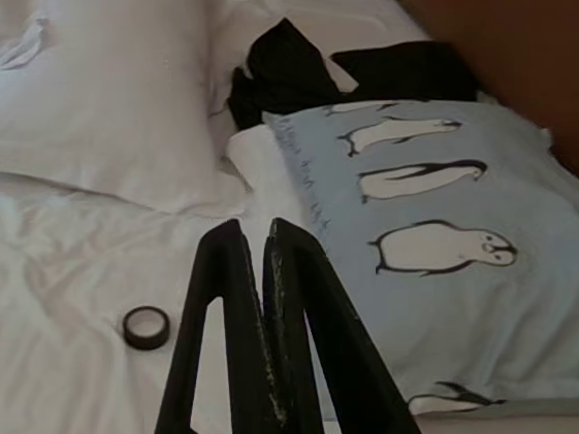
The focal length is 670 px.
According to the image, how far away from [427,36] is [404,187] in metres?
1.06

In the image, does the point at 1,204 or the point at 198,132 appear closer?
the point at 1,204

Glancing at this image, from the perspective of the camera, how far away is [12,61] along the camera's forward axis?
39.05 inches

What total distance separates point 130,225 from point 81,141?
0.485 ft

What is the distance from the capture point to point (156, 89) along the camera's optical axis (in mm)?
1034

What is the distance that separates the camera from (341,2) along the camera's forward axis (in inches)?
71.03

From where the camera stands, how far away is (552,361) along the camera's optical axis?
0.54 m

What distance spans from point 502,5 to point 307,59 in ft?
1.18

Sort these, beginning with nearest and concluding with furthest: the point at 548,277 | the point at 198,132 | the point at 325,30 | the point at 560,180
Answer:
the point at 548,277, the point at 560,180, the point at 198,132, the point at 325,30

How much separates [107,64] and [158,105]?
10.2 cm

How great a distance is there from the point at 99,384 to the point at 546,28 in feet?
2.86

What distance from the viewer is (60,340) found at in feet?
2.33

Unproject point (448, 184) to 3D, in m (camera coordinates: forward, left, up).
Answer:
(0.654, -0.148, 0.030)

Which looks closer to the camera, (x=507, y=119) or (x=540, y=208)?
(x=540, y=208)

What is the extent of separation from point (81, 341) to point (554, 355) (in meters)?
0.47

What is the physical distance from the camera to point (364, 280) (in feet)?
1.90

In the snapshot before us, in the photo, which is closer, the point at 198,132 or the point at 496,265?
the point at 496,265

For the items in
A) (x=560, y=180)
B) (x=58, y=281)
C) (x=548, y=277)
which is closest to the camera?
(x=548, y=277)

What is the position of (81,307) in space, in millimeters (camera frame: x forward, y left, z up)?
(760, 249, -108)

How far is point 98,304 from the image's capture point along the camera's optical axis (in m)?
0.77

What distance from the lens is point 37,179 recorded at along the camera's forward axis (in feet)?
3.21

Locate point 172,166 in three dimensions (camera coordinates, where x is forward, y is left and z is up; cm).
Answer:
(100.0, 17.9, 7.6)

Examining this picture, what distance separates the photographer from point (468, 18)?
1.41 meters
